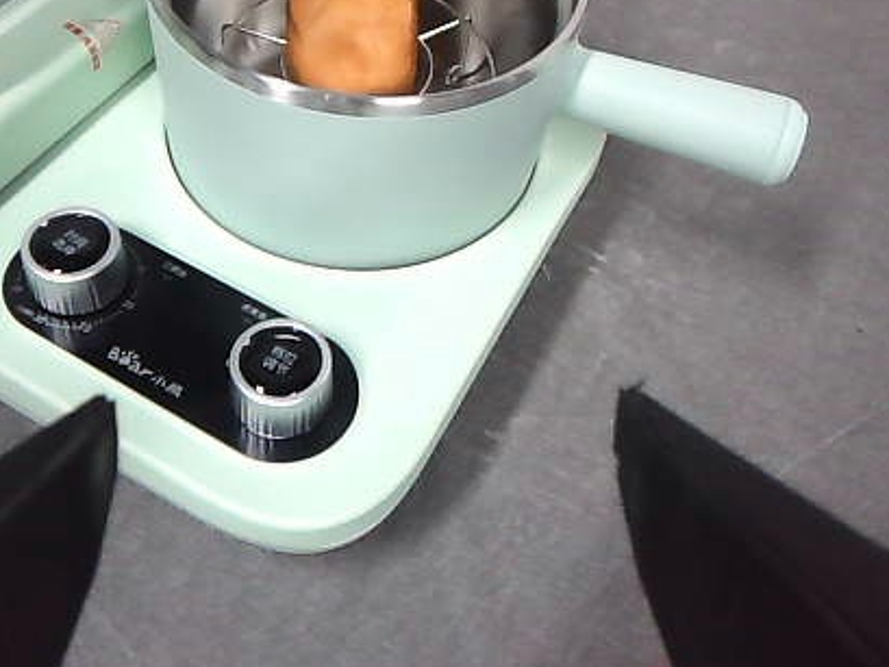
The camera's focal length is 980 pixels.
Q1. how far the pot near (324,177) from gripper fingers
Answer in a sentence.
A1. The distance separating the pot near (324,177) from the fingertips is 7.9 inches.

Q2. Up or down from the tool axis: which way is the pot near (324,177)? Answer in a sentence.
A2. In the end effector's frame, pointing straight at the pot near (324,177) requires the gripper to move down.

